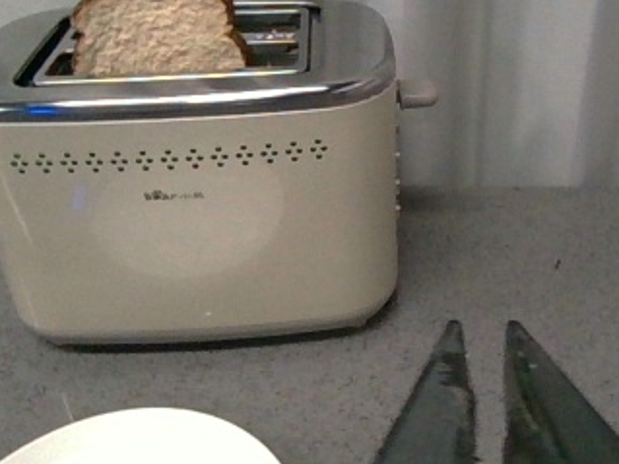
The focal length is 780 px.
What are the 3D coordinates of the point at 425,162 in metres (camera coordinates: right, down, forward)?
(0.106, -0.063, 0.693)

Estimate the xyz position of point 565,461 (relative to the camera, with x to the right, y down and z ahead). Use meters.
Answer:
(0.024, 0.022, 0.073)

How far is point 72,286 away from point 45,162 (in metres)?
0.087

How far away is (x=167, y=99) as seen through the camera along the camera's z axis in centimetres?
41.0

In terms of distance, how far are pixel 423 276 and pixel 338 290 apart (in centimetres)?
10.2

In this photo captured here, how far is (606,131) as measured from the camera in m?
0.635

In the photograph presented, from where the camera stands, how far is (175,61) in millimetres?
454

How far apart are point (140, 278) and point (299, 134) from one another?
0.446 ft

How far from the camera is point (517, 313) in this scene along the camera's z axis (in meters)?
0.521

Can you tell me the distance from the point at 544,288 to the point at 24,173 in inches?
13.55

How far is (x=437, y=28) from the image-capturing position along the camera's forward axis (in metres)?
0.613

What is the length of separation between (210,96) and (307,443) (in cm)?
20.2

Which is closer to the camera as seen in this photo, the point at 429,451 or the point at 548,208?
the point at 429,451

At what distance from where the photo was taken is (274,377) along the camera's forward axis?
1.623 ft

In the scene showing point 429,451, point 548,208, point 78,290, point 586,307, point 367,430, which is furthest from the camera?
point 548,208

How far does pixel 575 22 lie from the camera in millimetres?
567

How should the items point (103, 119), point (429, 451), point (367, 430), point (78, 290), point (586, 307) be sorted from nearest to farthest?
point (429, 451) → point (103, 119) → point (367, 430) → point (78, 290) → point (586, 307)

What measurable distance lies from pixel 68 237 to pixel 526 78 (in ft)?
1.241

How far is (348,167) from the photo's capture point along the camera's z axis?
435mm

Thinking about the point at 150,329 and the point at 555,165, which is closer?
the point at 150,329

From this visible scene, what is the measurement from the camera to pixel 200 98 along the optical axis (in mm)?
409

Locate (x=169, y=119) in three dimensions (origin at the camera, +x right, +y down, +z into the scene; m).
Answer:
(-0.073, -0.060, 0.414)

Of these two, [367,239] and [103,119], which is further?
[367,239]
